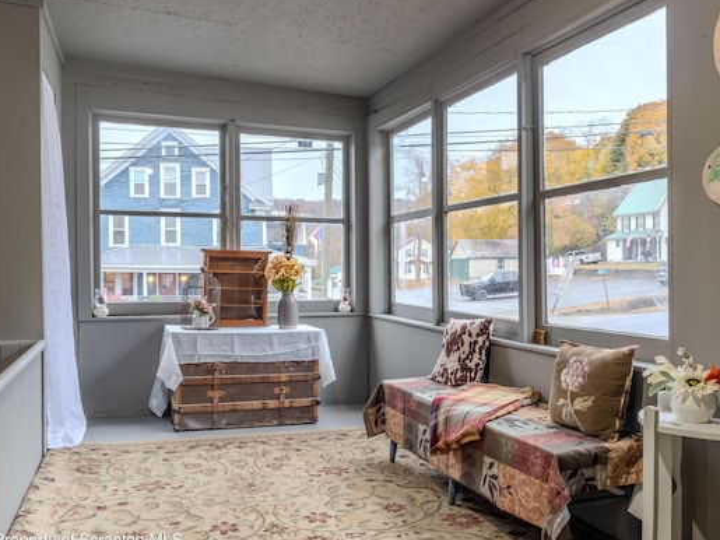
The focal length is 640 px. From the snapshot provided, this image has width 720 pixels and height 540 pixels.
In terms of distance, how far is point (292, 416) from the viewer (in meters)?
5.06

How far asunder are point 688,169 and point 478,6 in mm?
1917

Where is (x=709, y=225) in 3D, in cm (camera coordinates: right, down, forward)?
(138, -17, 247)

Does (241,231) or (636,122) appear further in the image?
(241,231)

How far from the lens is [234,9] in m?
4.04

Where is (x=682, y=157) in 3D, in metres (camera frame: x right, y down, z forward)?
(1.34, -0.47, 2.60)

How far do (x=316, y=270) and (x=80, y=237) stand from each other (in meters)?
2.03

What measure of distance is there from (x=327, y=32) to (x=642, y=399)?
311 centimetres

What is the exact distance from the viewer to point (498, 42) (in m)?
3.98

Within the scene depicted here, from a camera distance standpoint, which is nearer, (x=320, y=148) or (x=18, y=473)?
(x=18, y=473)

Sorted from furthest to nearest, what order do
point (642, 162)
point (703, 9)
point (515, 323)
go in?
1. point (515, 323)
2. point (642, 162)
3. point (703, 9)

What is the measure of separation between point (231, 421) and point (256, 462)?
897 millimetres

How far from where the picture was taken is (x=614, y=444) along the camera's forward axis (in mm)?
2630

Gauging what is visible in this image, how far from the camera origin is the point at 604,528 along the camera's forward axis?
2.99 m

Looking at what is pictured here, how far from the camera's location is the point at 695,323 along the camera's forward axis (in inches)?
100

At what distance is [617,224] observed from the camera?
10.2ft

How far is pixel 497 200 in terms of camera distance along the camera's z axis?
4068 millimetres

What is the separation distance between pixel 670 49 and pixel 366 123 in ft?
11.9

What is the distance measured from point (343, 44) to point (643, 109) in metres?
2.38

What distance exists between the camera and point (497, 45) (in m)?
4.00

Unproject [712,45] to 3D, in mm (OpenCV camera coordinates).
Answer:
(1392, -886, 2463)

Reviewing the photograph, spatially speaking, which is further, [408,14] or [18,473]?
[408,14]

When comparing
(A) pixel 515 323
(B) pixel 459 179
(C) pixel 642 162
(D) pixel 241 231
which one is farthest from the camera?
(D) pixel 241 231
